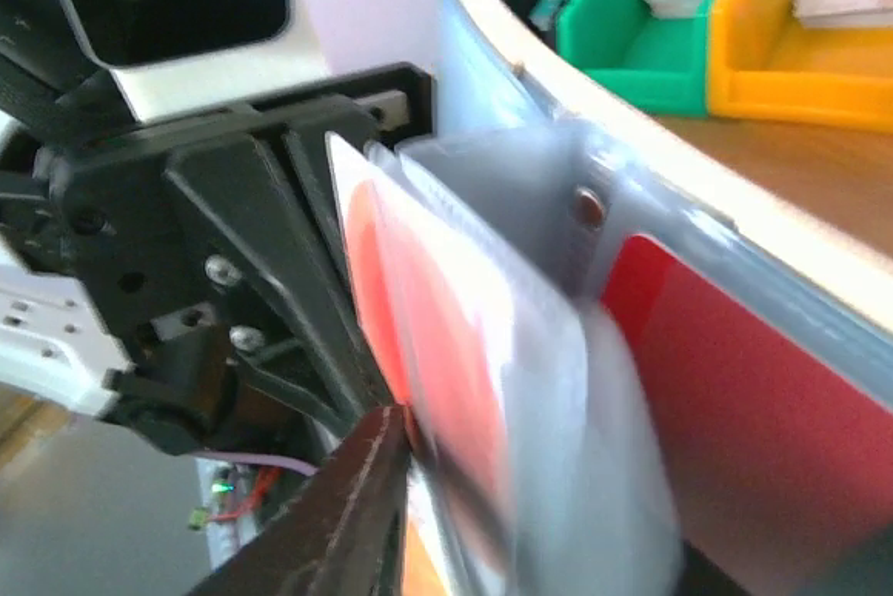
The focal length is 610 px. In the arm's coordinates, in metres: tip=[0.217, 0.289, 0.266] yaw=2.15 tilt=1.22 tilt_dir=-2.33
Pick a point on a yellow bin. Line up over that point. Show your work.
Yellow bin: pixel (879, 96)
Where the gripper would land: below the picture
Error right in the picture ≈ 0.128 m
Error up in the picture ≈ 0.223 m
Picture right, in the arm's axes = (cos(yaw), sin(yaw)) = (cos(2.15), sin(2.15)) = (-0.547, 0.837)
Picture up, in the arm's axes = (-sin(yaw), cos(yaw)) = (-0.837, -0.547)
Move = error right × picture right + error up × picture up = 0.128 × (-0.547, 0.837) + 0.223 × (-0.837, -0.547) = (-0.257, -0.015) m
Goal = tip + move = (0.217, 0.289) + (-0.257, -0.015) = (-0.040, 0.274) m
Length of the move = √((-0.257)² + (-0.015)²) = 0.257 m
Lined up to begin with (within 0.02 m)? 0.257 ≥ 0.02, so no
